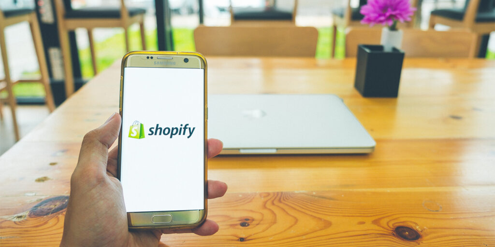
The direct distance between the square vase at (378, 71) and the silver laptop at (285, 124) works out to 24.7 centimetres.
The estimated depth of the square vase at (378, 71) from the camera is 71.1 centimetres.
To fit around the square vase at (378, 71), the fingers should spread 8.0 centimetres.
